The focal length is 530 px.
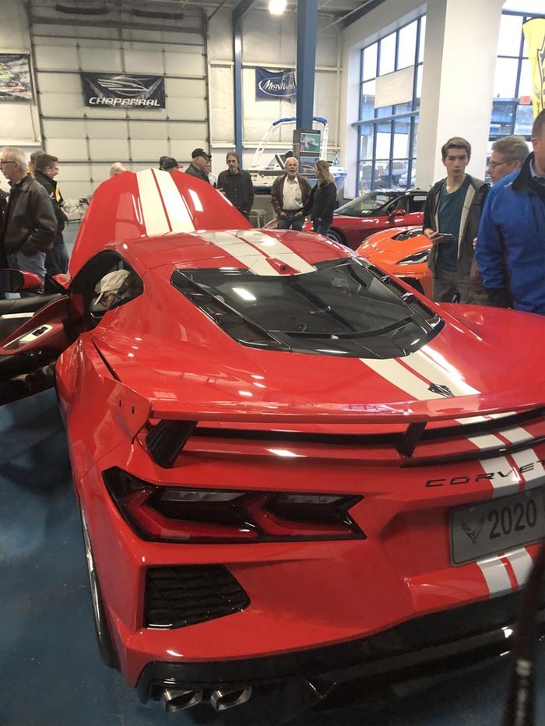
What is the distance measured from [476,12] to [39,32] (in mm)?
13539

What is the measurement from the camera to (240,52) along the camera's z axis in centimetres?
1864

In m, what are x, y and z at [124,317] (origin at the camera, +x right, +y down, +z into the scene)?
(-0.55, -0.17, 1.96)

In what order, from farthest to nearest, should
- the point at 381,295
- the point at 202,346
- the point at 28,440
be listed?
the point at 28,440, the point at 381,295, the point at 202,346

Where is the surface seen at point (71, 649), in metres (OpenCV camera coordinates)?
(-0.65, 0.92, 1.69)

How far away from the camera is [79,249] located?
3027 mm

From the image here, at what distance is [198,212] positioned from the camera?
3246 mm

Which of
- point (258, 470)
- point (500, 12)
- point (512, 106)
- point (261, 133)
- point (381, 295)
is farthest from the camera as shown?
point (261, 133)

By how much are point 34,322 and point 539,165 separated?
8.39 feet

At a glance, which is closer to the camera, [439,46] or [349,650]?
[349,650]

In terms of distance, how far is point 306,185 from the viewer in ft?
28.0

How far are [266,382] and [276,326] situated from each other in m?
0.41

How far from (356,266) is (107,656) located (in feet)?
5.47

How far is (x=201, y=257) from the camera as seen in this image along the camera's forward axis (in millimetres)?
2066

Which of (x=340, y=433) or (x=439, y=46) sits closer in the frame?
(x=340, y=433)

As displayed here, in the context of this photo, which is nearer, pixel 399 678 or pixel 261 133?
pixel 399 678

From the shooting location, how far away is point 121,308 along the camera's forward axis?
79.5 inches

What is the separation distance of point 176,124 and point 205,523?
2031 cm

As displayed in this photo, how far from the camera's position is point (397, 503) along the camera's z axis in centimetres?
109

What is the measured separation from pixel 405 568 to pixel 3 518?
2029 millimetres

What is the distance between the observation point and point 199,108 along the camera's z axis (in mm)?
19109

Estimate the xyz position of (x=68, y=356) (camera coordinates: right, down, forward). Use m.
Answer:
(-0.86, -0.03, 2.21)

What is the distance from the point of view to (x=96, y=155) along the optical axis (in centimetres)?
1838
